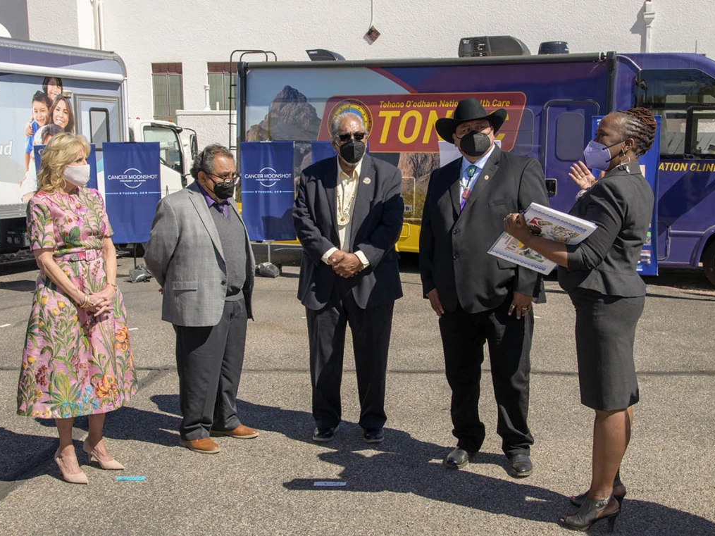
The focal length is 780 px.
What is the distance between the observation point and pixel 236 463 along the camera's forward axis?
4506 mm

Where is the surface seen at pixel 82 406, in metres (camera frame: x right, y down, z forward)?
(-1.47, 0.74, 4.18)

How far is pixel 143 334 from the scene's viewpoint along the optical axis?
7.56 meters

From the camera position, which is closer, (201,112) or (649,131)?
(649,131)

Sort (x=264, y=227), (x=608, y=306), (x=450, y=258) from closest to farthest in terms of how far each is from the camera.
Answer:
(x=608, y=306) < (x=450, y=258) < (x=264, y=227)

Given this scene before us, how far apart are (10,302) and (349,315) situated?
19.8 ft

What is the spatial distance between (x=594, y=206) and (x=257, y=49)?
16136 millimetres

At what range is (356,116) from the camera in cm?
484

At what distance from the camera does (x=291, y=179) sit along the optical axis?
10764 millimetres

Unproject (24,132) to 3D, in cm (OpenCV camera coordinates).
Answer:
(-466, -190, 1097)

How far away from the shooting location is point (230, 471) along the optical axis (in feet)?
14.4

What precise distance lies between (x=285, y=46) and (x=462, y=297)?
594 inches

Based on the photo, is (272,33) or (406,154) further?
(272,33)

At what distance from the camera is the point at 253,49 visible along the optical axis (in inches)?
727

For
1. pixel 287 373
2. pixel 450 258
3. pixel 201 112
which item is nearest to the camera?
pixel 450 258

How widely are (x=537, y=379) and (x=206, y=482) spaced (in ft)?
9.55

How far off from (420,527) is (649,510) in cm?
116

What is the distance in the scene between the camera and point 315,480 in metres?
4.25

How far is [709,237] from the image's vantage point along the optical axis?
999 cm

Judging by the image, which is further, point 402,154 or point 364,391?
point 402,154

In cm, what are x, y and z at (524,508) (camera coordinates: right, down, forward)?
(84, 120, 389)

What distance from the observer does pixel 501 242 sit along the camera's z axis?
12.3 ft

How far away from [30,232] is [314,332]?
1728 mm
